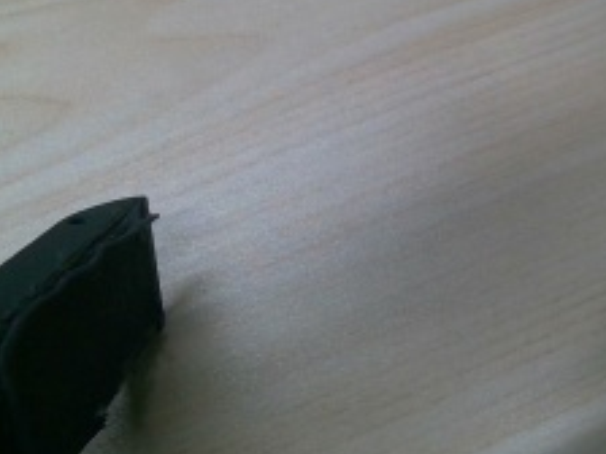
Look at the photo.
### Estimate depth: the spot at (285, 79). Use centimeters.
12.5cm.

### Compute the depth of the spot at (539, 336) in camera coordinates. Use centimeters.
9.8cm.

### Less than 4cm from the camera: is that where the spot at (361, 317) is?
No.

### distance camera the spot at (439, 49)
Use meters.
0.124m.

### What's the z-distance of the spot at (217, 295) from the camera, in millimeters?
107mm.

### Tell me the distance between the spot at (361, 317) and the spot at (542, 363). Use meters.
0.032m.

